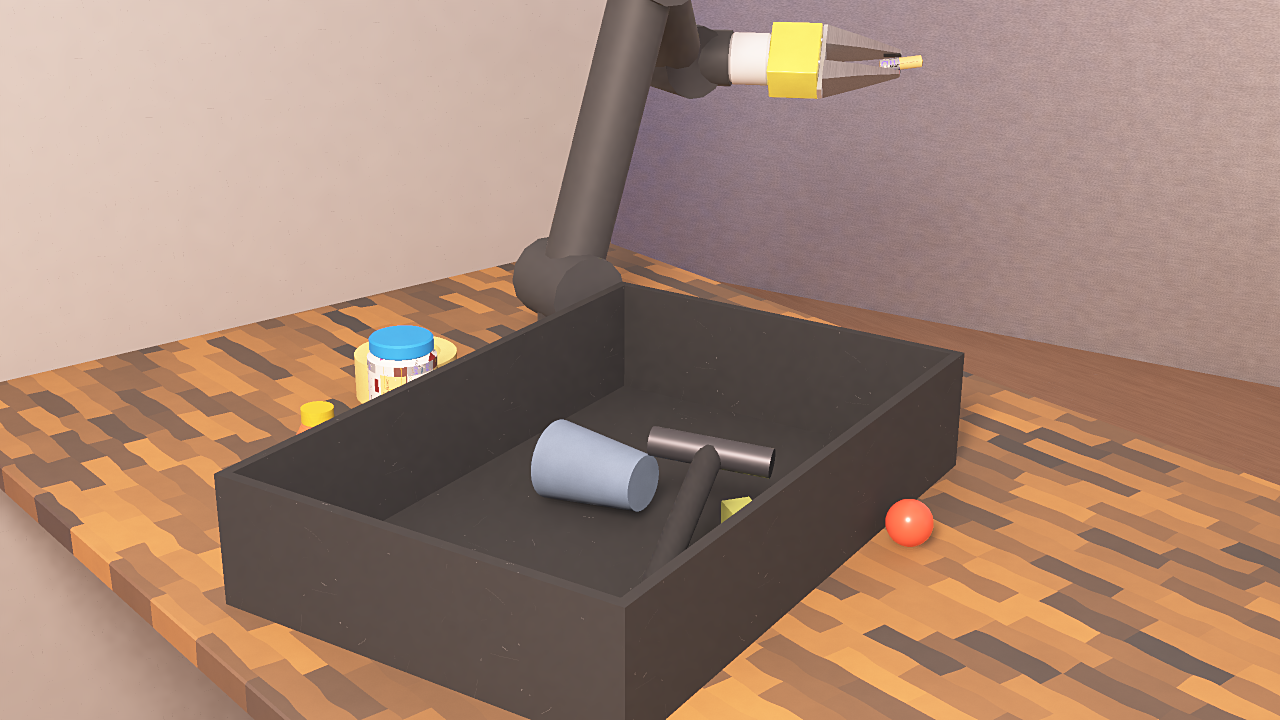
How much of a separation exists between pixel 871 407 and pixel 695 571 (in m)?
0.507

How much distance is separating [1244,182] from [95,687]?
255.4cm

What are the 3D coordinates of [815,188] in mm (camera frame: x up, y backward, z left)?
(416, -4057, -425)

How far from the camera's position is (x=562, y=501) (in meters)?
1.583

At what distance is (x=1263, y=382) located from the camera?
3.632 metres

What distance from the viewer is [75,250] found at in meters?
1.883

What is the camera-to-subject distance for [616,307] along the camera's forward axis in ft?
5.947

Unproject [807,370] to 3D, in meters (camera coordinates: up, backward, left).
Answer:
(-0.011, -1.721, -0.172)

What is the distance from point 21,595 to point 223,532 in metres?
0.709

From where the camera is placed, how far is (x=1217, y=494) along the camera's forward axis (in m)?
1.610

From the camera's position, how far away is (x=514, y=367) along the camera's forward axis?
5.486 feet

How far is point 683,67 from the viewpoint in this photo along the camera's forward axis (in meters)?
2.020

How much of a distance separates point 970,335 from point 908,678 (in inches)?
106.03

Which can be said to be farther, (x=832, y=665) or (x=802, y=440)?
(x=802, y=440)

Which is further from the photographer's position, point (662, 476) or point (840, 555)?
point (662, 476)

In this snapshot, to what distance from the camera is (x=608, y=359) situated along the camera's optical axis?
71.66 inches

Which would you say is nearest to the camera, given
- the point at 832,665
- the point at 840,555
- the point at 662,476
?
the point at 832,665
